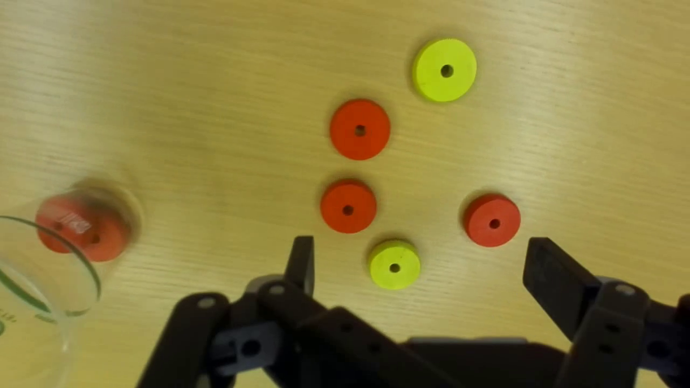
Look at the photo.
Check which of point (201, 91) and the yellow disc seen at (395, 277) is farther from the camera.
yellow disc seen at (395, 277)
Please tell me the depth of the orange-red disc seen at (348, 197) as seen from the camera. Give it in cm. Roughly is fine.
26
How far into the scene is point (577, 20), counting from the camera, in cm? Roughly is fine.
23
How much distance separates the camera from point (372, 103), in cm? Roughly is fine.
24
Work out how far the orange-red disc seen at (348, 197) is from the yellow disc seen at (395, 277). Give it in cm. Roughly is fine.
7
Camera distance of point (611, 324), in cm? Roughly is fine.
9
